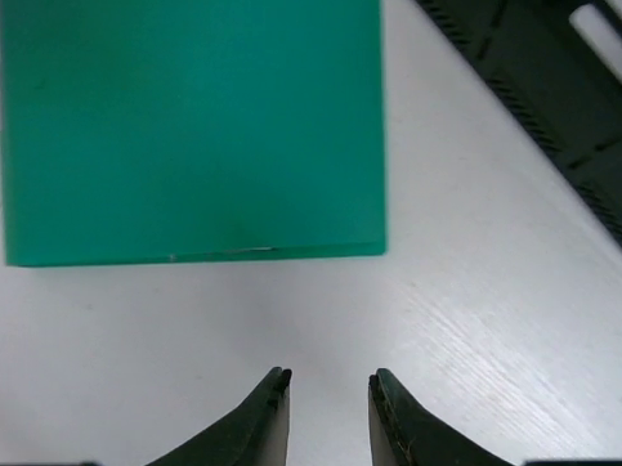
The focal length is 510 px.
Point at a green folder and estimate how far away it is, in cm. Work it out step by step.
Pixel: (186, 122)
Edge pixels: (2, 127), (383, 117)
Apparent size = sqrt((383 - 2)^2 + (127 - 117)^2) = 381 px
Physical size: about 23.6 cm
Distance = focal length * physical size / apparent size = 510 * 23.6 / 381 = 31.6 cm
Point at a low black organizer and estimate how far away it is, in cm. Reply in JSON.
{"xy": [591, 122], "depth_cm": 24.2}
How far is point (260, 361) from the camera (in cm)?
31.8
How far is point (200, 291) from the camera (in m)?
0.321
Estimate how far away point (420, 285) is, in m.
0.309
